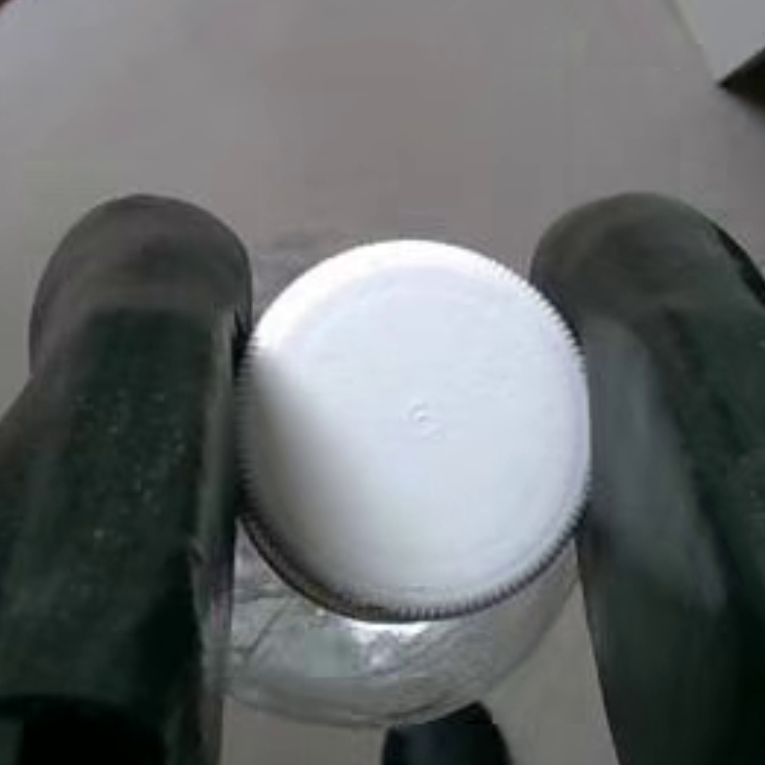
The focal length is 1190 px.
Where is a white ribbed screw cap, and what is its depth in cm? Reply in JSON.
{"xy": [411, 432], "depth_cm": 8.4}
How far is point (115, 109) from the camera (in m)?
0.722
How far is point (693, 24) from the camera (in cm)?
73.2
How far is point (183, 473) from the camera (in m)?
0.064
